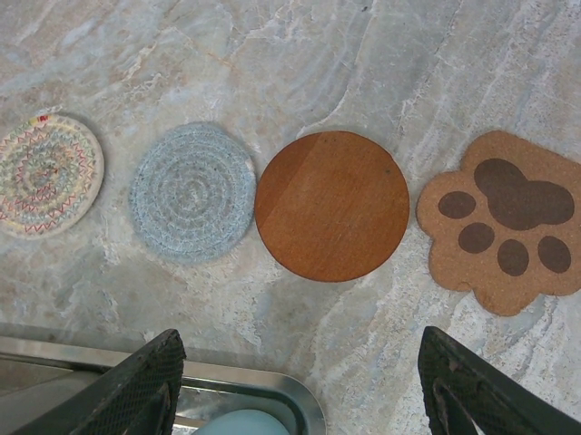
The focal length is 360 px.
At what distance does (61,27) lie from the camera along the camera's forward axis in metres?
0.317

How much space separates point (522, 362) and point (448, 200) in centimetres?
11.6

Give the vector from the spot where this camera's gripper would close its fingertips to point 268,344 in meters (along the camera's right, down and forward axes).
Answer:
(-0.020, 0.055, 0.156)

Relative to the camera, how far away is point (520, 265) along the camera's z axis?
0.236m

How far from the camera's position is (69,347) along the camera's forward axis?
0.256 m

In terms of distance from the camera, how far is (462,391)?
7.1cm

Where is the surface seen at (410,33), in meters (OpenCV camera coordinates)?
(0.092, -0.146, 0.279)

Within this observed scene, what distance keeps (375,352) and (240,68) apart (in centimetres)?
24.1

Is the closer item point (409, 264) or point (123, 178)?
point (409, 264)

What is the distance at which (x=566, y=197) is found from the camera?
0.786 ft

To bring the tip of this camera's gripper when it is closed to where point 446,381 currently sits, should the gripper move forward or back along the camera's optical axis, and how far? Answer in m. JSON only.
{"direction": "back", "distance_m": 0.017}

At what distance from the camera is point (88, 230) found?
28.1 cm

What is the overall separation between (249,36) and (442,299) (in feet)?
0.837

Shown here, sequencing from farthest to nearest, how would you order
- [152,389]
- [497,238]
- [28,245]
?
1. [28,245]
2. [497,238]
3. [152,389]

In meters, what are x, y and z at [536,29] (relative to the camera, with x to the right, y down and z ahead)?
(0.185, -0.144, 0.268)

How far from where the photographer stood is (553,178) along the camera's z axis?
0.796ft

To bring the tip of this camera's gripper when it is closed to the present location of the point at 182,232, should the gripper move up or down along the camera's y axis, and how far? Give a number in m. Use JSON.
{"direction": "up", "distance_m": 0.024}

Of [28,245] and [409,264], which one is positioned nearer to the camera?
[409,264]

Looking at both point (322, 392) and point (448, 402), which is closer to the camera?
point (448, 402)

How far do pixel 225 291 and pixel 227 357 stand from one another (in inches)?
1.83

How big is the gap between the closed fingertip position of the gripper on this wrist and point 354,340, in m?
0.163

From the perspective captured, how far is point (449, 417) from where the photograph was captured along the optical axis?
0.261 ft

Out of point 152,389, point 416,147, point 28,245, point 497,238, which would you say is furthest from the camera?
point 28,245

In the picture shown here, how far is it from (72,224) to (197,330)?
129 mm

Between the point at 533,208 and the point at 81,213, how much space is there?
13.05 inches

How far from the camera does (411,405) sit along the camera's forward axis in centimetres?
23.4

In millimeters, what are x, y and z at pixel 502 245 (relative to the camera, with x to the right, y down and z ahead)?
(142, 18, 240)
